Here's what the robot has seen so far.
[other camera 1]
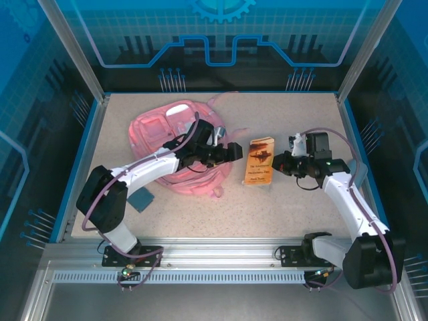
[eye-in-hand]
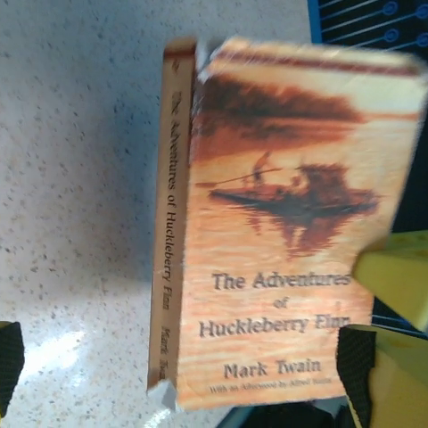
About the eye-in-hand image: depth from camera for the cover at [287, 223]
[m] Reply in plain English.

Approximately 0.164 meters.

